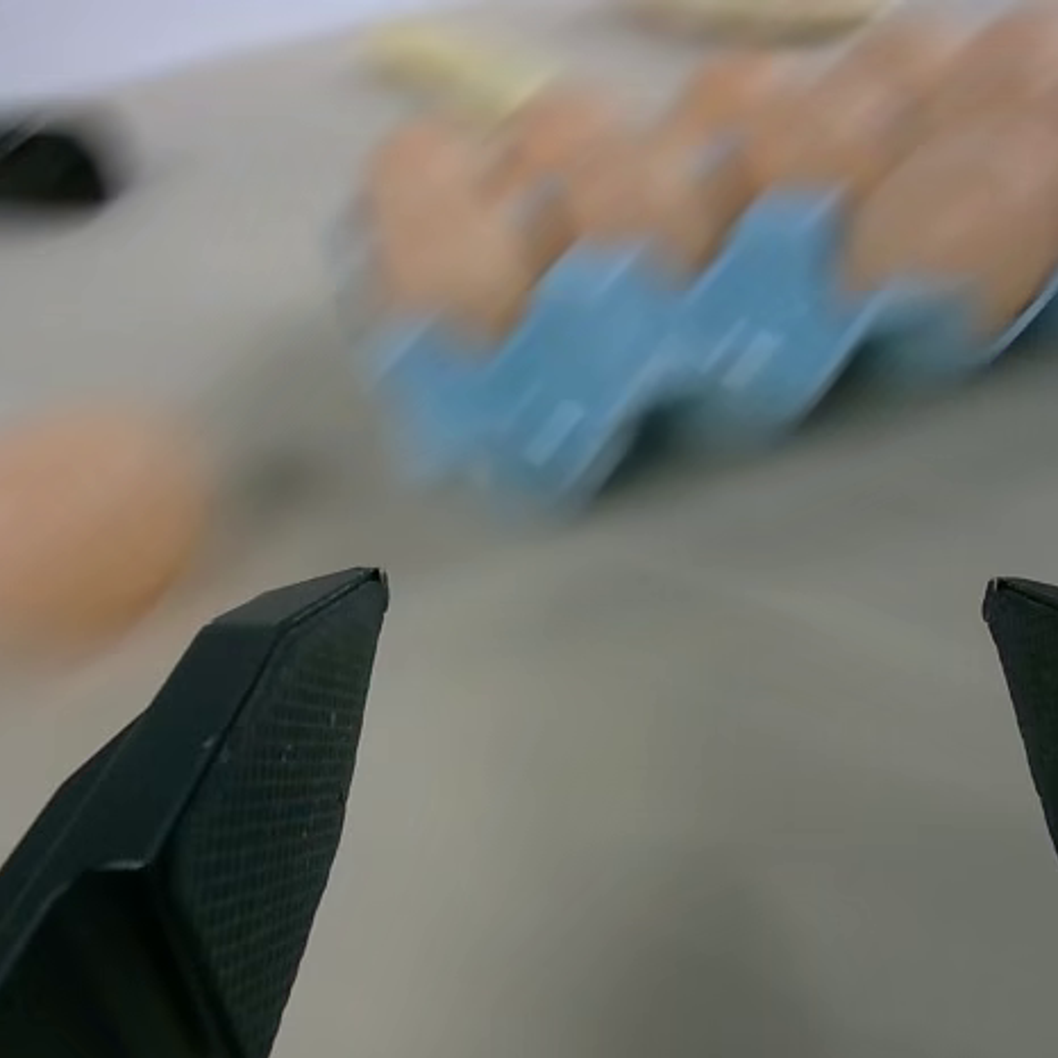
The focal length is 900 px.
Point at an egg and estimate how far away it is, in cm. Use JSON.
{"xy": [977, 214], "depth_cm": 19.8}
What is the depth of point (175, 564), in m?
0.169
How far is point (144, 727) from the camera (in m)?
0.065
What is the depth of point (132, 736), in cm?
6.4
